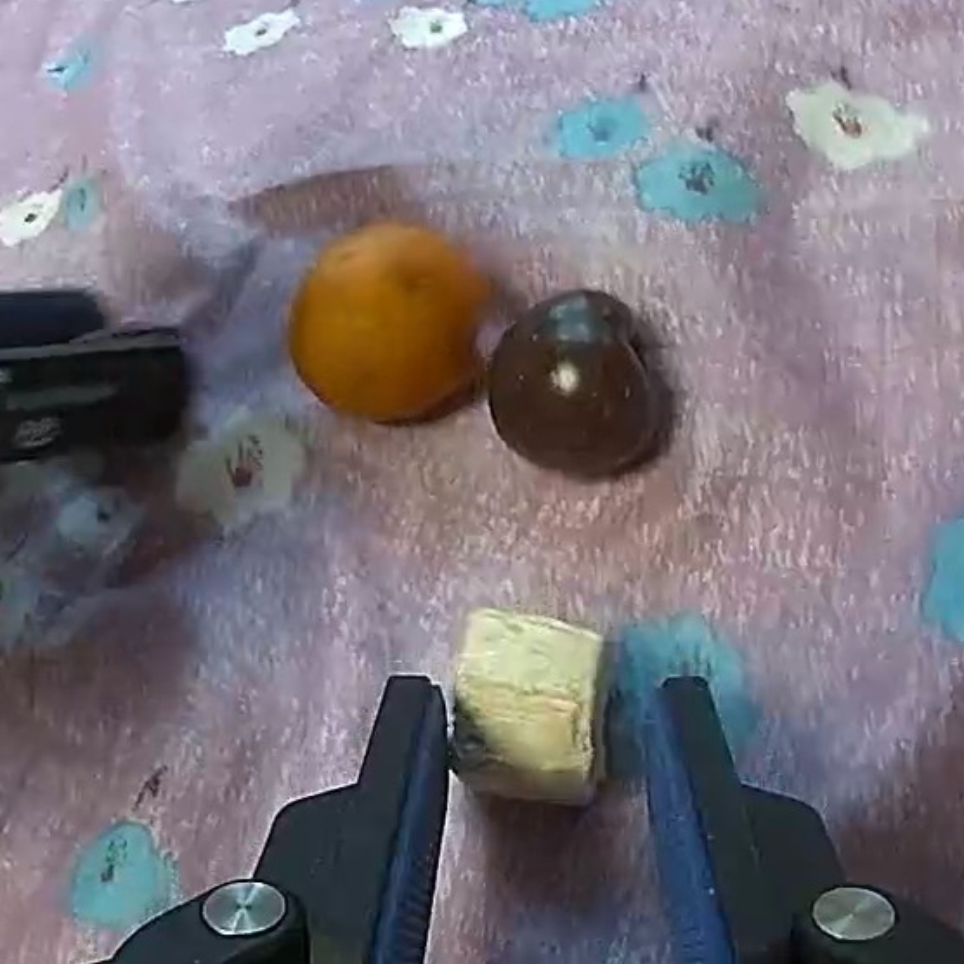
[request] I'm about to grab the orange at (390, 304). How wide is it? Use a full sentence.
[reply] The real width of the orange at (390, 304) is roughly 0.030 meters.
